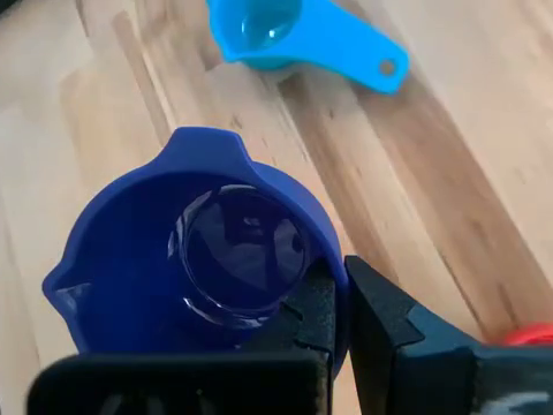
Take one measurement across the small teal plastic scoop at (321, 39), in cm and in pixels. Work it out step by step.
Actual span ≈ 13.1 cm
Edges: (210, 19), (407, 56)
Span in pixels = √((407 - 210)² + (56 - 19)²) = 200 px
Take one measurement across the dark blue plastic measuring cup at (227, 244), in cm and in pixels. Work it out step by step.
Actual span ≈ 7.2 cm
Edges: (69, 235), (340, 252)
Span in pixels = √((340 - 69)² + (252 - 235)²) = 272 px
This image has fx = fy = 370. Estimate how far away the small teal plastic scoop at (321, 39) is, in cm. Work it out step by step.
Distance from the camera = focal length × actual span / span in pixels = 370 × 13.1 / 200 = 24.2 cm
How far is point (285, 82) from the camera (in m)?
0.262
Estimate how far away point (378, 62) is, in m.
0.220
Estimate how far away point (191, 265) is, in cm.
13.3
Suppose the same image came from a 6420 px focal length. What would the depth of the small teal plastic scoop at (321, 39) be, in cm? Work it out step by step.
Distance from the camera = focal length × actual span / span in pixels = 6420 × 13.1 / 200 = 420.5 cm
